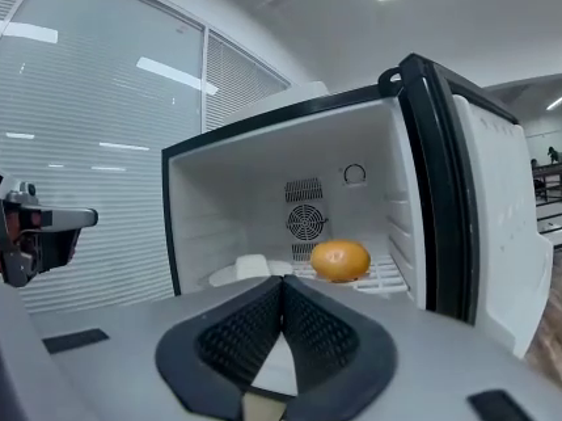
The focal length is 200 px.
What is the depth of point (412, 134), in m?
0.20
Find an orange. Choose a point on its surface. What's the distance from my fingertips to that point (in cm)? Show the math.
Where the fingertips would meet: at (275, 277), depth ≈ 10.7 cm
Orange: at (338, 260), depth ≈ 27.6 cm
Ahead = object depth − fingertip depth = 27.6 − 10.7 = 16.9 cm
Right of the fingertips ≈ 8.2 cm
Down from the fingertips ≈ 5.9 cm
Total distance = √(ahead² + right² + down²) = √(16.9² + 8.2² + 5.9²) = 19.7 cm
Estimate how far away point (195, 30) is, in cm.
110.7
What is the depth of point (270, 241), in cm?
48.6
